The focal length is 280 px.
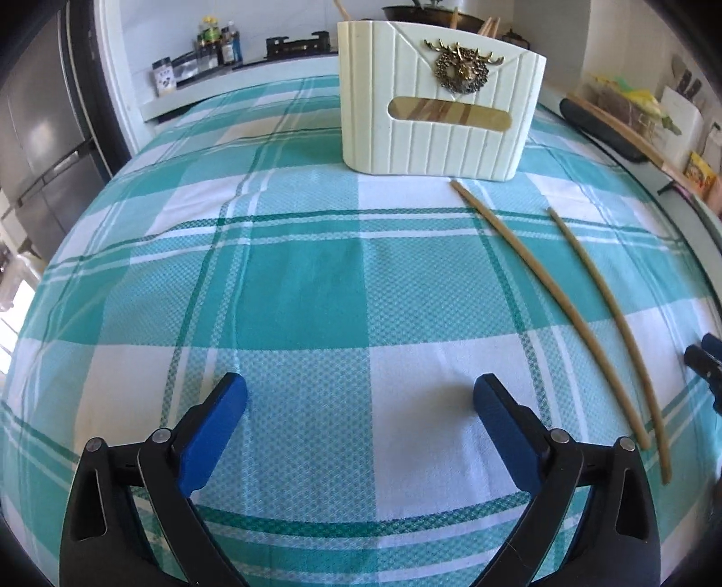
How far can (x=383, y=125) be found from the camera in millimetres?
169

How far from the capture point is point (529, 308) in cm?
13.1

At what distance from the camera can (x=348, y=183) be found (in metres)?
0.198

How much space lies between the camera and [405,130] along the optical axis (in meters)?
0.173

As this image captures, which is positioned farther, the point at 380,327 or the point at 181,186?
the point at 181,186

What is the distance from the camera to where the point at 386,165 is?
0.644 ft

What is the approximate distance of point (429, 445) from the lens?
96 millimetres

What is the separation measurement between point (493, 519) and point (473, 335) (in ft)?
0.281

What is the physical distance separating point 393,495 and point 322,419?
4.2 centimetres

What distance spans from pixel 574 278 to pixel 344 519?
0.188 m

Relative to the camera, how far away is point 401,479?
0.089 meters

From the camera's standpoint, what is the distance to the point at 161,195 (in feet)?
0.687

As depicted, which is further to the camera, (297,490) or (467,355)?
(467,355)

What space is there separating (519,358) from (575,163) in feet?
1.097

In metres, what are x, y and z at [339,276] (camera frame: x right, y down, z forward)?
(-0.010, -0.012, 0.146)

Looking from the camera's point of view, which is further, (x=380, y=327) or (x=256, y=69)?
(x=256, y=69)

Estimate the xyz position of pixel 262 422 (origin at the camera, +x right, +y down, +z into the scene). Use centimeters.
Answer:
(-4.0, 5.1, 10.2)
